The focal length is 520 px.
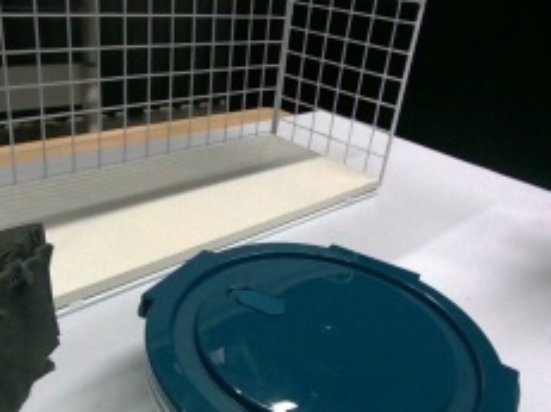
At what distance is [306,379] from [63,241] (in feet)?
0.748

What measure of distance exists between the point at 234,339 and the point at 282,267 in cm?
6.3

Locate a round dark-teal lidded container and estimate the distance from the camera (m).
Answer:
[327, 372], 0.193 m

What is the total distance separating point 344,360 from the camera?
0.201m

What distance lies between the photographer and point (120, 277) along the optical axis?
1.073 feet

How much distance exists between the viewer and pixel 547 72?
80.2cm

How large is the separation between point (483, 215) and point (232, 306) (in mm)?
387

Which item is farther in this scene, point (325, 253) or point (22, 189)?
point (22, 189)

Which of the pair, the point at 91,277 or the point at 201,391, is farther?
the point at 91,277

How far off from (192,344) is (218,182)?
0.288 meters

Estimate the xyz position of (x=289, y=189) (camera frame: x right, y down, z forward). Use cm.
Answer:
(1.3, -1.5, 48.6)

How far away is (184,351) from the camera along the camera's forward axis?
19.4 centimetres

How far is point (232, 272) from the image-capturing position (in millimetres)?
249

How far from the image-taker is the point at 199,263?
0.823ft

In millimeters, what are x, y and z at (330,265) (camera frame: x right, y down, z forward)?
(28, 31, 266)

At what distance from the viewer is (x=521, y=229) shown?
0.513m

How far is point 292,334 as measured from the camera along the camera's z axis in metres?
0.210

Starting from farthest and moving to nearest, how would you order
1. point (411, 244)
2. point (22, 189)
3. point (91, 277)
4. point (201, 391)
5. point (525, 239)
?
point (525, 239) → point (411, 244) → point (22, 189) → point (91, 277) → point (201, 391)

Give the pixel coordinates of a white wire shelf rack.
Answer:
(144, 96)
